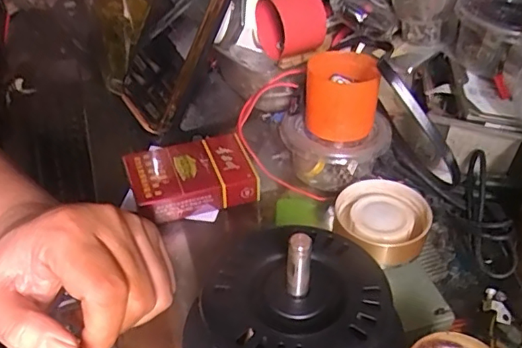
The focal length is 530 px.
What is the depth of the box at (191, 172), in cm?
38.9
